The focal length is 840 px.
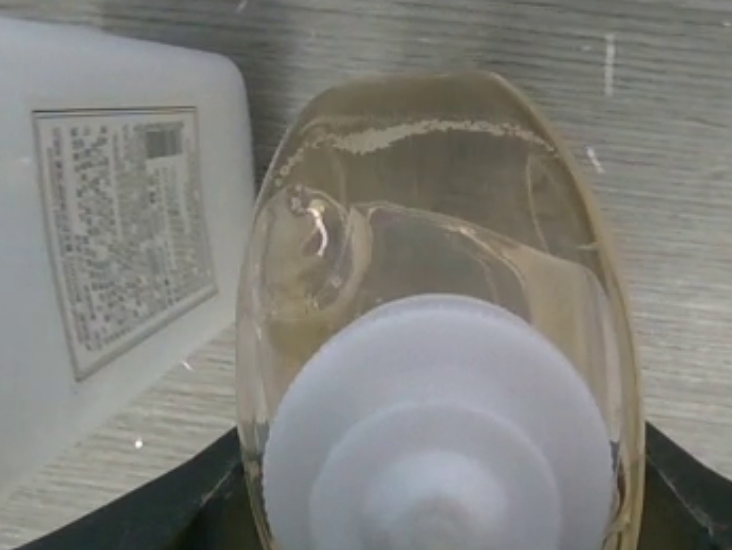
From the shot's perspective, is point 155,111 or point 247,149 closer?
point 155,111

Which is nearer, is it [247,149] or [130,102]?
[130,102]

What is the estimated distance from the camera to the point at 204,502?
0.098 meters

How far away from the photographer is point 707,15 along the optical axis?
225 millimetres

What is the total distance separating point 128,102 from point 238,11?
8.5 cm

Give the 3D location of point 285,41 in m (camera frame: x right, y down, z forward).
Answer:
(-0.022, -0.067, 0.247)

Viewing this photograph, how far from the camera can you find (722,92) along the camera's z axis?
0.228 m

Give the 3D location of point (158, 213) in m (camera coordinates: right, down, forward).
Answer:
(-0.044, -0.013, 0.184)

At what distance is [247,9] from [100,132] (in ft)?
0.326

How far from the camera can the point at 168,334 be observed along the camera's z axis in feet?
0.616

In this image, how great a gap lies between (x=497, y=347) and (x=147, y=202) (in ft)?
0.375

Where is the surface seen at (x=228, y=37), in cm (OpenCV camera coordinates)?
(-3.9, -6.8, 25.0)

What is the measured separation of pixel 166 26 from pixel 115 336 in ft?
0.400

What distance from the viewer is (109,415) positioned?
0.161 metres

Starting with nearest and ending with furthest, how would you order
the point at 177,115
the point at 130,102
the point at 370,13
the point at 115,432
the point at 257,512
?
the point at 257,512
the point at 130,102
the point at 177,115
the point at 370,13
the point at 115,432

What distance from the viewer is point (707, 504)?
0.090 meters

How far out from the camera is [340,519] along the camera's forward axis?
0.273 feet

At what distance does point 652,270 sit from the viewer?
0.241 m

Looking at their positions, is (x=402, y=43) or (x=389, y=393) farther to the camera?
(x=402, y=43)

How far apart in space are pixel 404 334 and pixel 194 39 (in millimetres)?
191

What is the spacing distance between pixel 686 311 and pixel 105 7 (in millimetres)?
193

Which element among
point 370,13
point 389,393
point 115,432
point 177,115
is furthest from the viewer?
point 115,432

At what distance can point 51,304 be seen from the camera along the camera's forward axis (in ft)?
0.473
